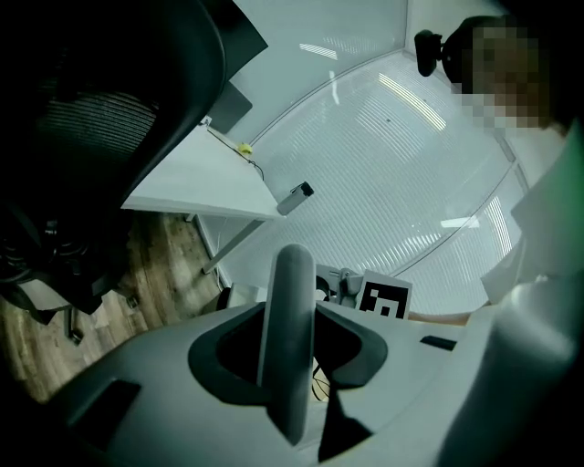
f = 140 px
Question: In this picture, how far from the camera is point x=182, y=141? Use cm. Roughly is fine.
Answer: 33 centimeters

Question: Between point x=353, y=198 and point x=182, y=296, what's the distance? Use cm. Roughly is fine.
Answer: 118 centimeters

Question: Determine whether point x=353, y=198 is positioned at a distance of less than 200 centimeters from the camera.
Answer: yes

